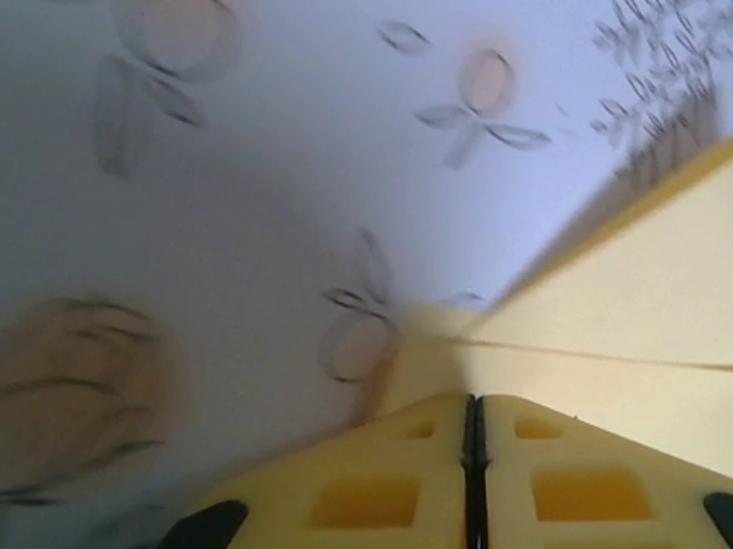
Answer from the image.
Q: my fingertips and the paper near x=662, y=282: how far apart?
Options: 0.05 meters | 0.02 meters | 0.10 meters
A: 0.05 meters
